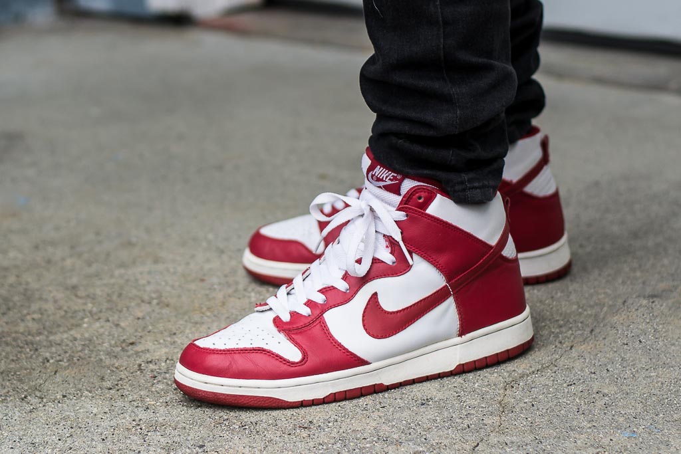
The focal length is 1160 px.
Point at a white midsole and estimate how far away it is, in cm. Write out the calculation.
Pixel: (374, 370)
Endpoints: (175, 378), (532, 335)
Apparent size = sqrt((532 - 175)**2 + (378 - 335)**2) = 360 px
Physical size ~ 29.4 cm
Depth = focal length * physical size / apparent size = 1160 * 29.4 / 360 = 94.7 cm
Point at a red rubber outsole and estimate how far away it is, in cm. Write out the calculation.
Pixel: (346, 393)
Endpoints: (186, 393), (529, 347)
Apparent size = sqrt((529 - 186)**2 + (393 - 347)**2) = 346 px
Physical size ~ 27.7 cm
Depth = focal length * physical size / apparent size = 1160 * 27.7 / 346 = 92.9 cm
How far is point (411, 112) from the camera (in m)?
0.904
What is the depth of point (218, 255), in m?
1.232
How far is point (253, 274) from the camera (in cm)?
114.9
